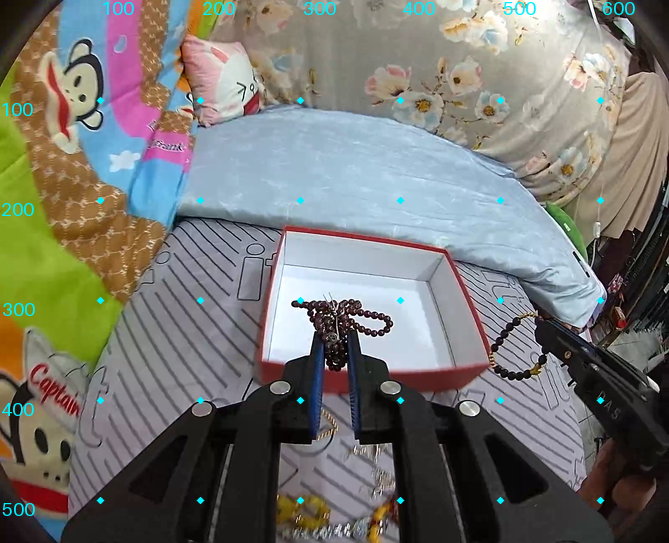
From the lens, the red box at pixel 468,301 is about 28 centimeters away.
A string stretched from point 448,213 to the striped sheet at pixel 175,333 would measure 54 centimeters.
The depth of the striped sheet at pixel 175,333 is 24 centimeters.
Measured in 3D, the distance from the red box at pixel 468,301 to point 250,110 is 96 centimeters.
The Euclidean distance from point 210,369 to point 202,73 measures 85 centimeters.
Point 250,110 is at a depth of 80 centimeters.
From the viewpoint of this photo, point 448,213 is 51 centimeters away.
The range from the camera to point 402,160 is 70 centimeters.
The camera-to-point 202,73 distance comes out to 55 centimeters.
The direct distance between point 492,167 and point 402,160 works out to 62 centimeters.
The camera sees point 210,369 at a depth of 23 centimeters.
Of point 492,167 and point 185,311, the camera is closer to point 185,311.
